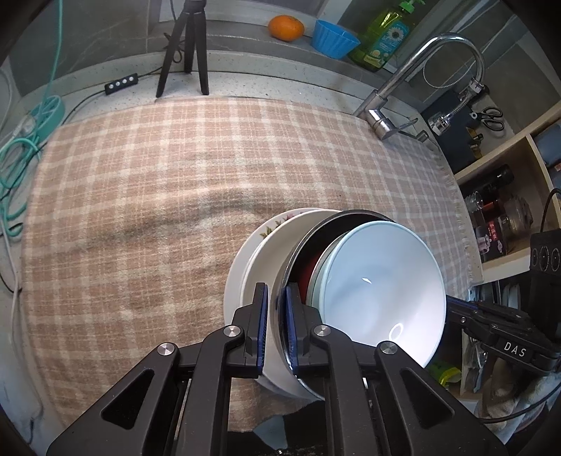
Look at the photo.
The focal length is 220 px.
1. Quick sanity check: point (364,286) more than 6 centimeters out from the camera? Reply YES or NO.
YES
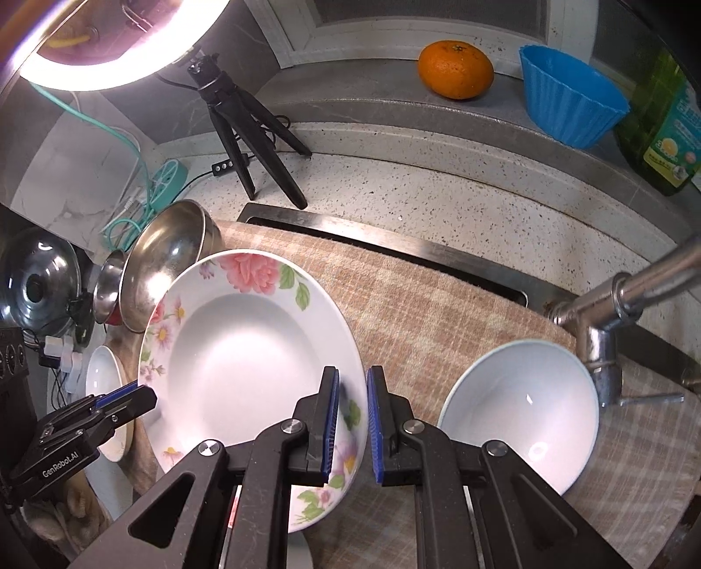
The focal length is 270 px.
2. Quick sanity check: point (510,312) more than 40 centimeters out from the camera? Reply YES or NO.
NO
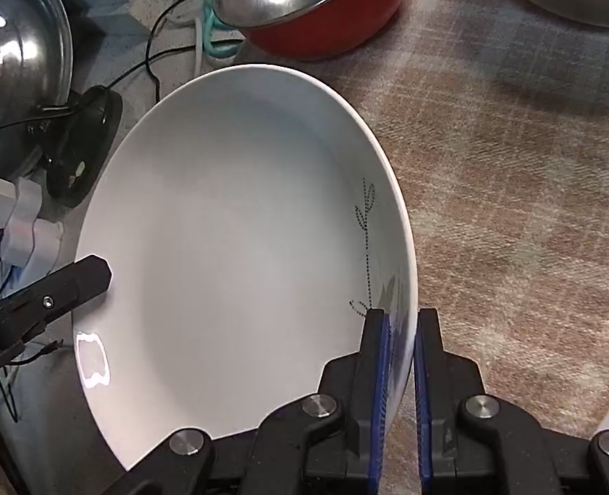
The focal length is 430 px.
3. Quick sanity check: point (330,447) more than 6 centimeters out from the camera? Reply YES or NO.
YES
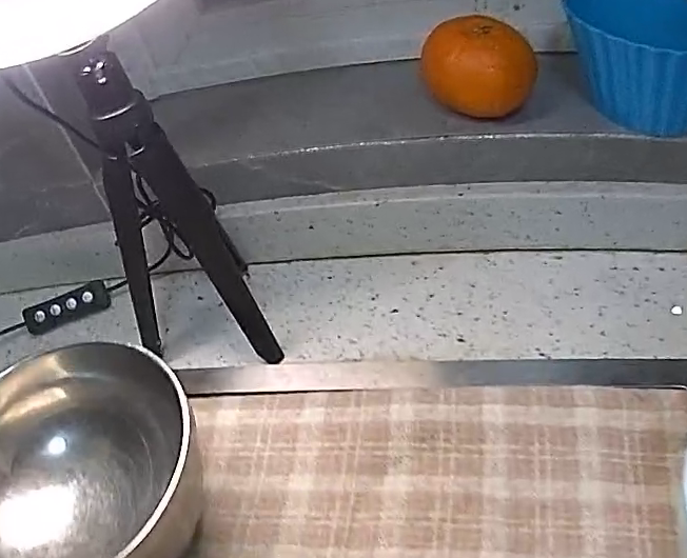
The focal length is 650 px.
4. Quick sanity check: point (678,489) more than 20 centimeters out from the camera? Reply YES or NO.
YES
